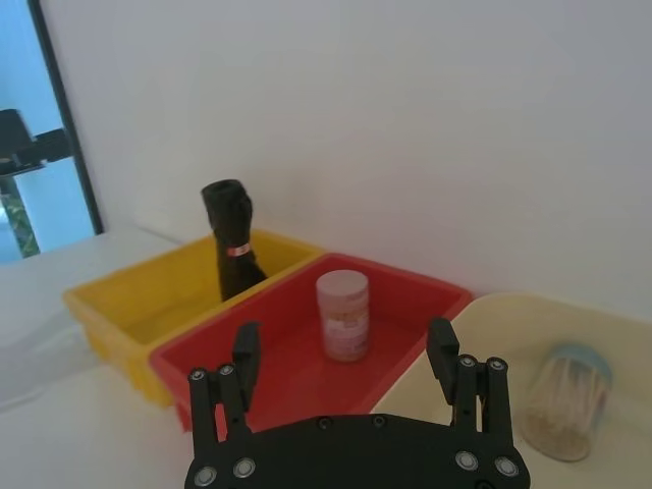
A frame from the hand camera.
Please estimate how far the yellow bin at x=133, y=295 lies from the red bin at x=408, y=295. roughly 321 millimetres
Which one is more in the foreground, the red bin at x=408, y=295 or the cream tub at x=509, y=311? the cream tub
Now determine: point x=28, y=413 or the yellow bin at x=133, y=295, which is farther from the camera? the yellow bin at x=133, y=295
